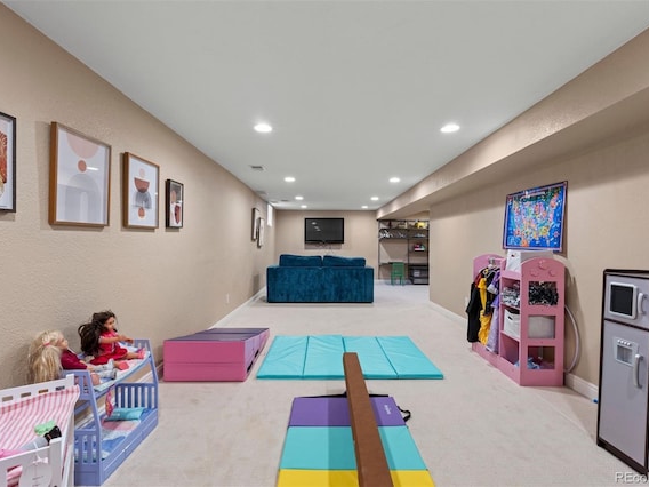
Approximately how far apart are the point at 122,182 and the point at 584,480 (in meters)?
3.53

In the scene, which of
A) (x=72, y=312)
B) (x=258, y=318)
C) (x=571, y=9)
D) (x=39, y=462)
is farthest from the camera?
(x=258, y=318)

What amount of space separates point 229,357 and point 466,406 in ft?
6.70

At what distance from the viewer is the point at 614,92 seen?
182cm

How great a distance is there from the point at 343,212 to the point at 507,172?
731cm

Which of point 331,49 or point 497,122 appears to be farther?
point 497,122

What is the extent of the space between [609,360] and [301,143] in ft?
10.4

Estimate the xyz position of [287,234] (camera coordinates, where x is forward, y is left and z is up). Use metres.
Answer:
(10.71, 1.29, 0.29)

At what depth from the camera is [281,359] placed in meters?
3.33

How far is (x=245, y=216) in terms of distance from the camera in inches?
241

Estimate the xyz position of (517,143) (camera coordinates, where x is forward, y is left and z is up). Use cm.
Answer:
(274, -169, 87)

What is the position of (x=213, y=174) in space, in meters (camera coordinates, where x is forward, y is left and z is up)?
(4.35, 1.56, 0.96)

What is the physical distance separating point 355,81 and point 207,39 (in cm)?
97

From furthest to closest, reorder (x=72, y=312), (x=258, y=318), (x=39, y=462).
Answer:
(x=258, y=318), (x=72, y=312), (x=39, y=462)

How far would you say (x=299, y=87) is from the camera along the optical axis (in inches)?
88.6

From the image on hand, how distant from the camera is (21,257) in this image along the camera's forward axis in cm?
159

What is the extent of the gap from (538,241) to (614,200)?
2.78 ft

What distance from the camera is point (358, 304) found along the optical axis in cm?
649

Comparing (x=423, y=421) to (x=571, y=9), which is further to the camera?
(x=423, y=421)

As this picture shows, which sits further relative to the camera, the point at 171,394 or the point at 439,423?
the point at 171,394

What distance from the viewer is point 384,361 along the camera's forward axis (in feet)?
10.7

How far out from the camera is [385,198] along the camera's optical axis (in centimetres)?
770

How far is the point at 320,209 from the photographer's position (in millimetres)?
10375
